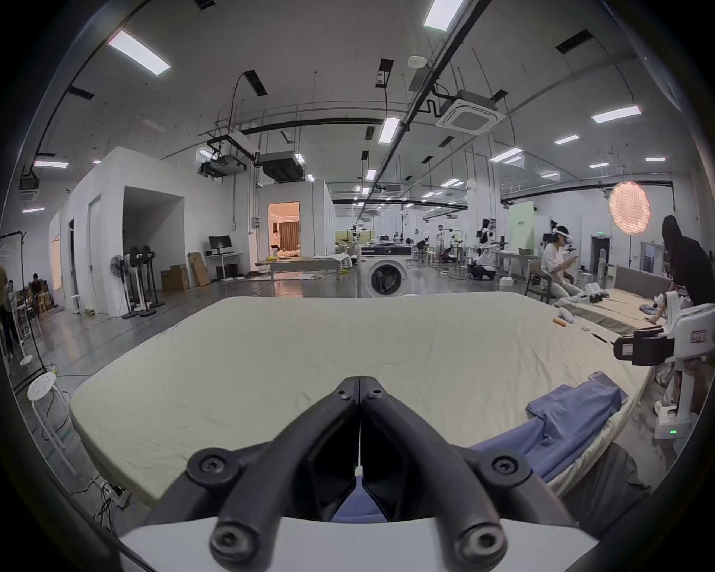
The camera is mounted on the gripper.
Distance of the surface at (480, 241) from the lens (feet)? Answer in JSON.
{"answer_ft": 15.6}
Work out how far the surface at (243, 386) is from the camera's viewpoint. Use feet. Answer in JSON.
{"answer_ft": 1.4}
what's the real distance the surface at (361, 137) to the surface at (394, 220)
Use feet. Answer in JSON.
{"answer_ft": 12.3}
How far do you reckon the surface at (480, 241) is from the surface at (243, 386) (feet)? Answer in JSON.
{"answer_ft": 18.6}
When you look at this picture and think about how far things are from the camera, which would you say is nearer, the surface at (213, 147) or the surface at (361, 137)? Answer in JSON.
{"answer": "surface at (213, 147)"}
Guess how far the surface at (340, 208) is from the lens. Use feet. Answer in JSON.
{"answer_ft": 26.7}
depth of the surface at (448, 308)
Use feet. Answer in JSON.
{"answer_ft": 3.3}
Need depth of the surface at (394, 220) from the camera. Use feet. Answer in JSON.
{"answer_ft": 27.5}
